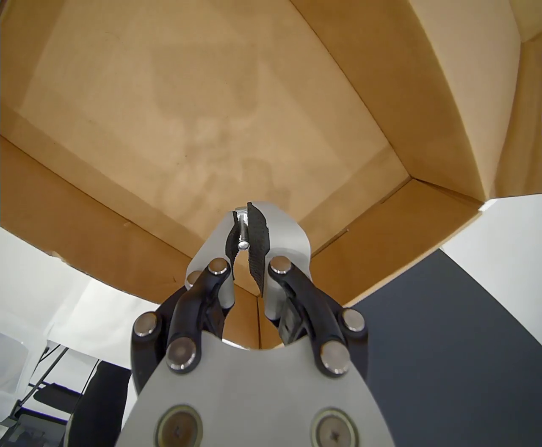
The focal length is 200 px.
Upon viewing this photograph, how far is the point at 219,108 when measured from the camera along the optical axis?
0.14m

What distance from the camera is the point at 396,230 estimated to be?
0.530 feet

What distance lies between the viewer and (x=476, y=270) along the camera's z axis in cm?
77.3

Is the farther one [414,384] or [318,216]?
[414,384]

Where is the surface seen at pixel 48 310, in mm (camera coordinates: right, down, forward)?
(-272, 120, 245)

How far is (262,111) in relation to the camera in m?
0.14

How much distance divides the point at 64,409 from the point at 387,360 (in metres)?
1.98

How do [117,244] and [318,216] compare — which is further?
[318,216]

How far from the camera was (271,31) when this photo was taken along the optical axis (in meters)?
0.12

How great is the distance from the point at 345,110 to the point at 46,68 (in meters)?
0.21

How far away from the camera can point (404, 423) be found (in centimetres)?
50.6

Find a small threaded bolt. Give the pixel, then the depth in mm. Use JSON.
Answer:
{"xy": [242, 231], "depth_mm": 126}

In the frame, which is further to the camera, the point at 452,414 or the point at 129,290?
the point at 452,414

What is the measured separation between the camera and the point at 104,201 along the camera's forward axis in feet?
0.56

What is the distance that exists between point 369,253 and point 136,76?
0.21 meters

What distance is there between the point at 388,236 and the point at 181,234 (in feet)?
0.60

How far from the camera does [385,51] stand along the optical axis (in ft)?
0.31

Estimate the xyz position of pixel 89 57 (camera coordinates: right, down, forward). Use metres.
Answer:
(-0.111, -0.103, 0.122)
